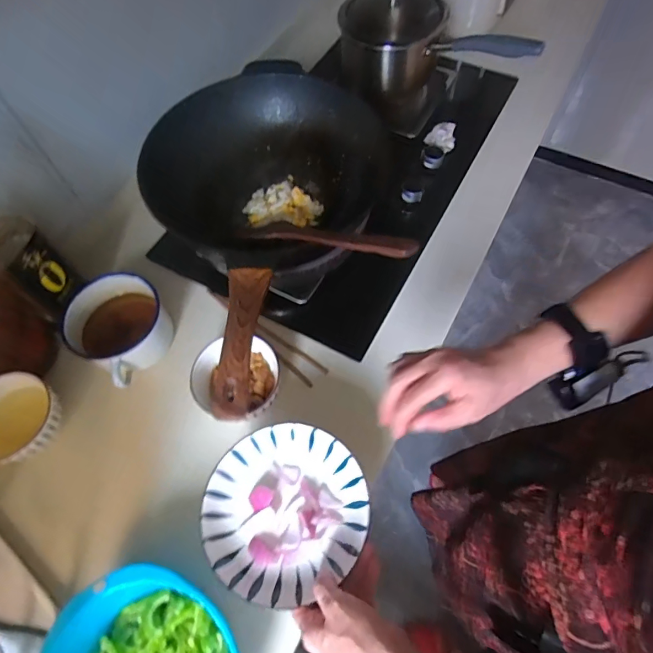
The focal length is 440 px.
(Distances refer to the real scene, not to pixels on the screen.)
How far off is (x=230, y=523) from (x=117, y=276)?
14.97 inches

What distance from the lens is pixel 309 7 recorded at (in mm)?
1193

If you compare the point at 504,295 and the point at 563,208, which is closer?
the point at 504,295

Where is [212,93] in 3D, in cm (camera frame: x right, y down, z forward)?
(-19.0, -38.9, 73.1)

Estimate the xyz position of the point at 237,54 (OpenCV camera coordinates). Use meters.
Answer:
(-0.287, -0.878, 1.413)

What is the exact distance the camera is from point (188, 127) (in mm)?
752

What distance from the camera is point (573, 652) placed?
1.111 feet

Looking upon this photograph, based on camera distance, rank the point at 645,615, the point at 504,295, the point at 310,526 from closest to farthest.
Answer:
the point at 645,615, the point at 310,526, the point at 504,295

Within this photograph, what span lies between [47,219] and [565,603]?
0.793 m

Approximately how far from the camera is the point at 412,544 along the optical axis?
129.3 cm

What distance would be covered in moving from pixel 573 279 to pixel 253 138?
4.211 feet

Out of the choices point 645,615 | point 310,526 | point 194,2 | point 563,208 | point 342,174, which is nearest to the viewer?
point 645,615

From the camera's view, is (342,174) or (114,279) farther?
(342,174)

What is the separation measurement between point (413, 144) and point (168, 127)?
448 mm

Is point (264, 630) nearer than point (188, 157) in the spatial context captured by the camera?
Yes

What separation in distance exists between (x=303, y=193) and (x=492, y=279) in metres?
1.134

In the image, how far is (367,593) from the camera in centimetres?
43.0

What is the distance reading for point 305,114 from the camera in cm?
73.9

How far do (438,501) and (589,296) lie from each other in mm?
530

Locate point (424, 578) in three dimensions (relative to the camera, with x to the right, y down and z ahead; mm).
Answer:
(285, 729, 1267)

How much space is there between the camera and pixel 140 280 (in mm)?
647

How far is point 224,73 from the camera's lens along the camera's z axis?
1479 millimetres

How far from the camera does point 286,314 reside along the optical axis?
74.2 cm
